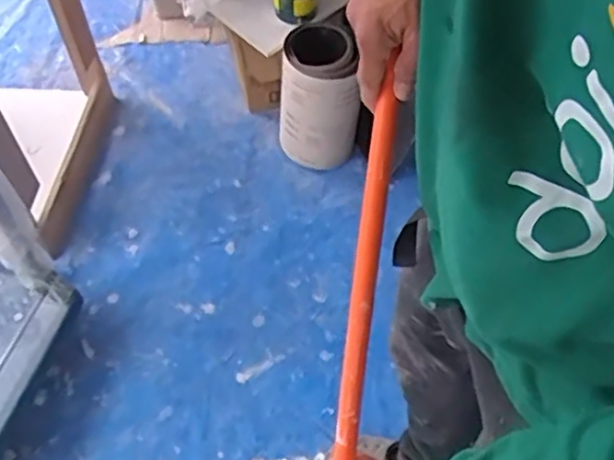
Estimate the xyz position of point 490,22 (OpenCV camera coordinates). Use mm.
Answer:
(91, -103, 330)

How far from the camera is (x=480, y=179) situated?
390 mm

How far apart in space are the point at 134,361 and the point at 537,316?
45.99 inches

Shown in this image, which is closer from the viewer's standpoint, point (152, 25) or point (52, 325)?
point (52, 325)

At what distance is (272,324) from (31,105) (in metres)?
0.98

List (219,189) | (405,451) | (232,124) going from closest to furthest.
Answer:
(405,451), (219,189), (232,124)

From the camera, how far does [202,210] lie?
1.71 m

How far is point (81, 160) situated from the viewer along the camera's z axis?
69.91 inches

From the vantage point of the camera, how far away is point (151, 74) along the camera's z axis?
81.60 inches

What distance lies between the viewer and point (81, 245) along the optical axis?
1670 mm

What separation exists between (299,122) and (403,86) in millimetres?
1145

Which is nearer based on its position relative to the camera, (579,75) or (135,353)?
(579,75)

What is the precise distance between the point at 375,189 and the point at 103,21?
1950 millimetres

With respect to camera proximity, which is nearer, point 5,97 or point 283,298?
point 283,298

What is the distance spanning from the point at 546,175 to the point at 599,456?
172mm

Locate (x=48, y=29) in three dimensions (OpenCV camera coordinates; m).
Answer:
(-0.855, -0.665, 2.325)

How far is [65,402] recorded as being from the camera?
141.9cm

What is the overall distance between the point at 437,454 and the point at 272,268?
0.63 m

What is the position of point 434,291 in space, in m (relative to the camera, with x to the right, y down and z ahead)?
(0.120, 0.058, 0.635)

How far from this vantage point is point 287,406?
138.2 centimetres

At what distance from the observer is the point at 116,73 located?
2057mm

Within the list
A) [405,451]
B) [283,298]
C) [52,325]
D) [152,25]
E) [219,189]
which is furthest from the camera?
[152,25]

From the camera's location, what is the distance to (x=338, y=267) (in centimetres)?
168.1
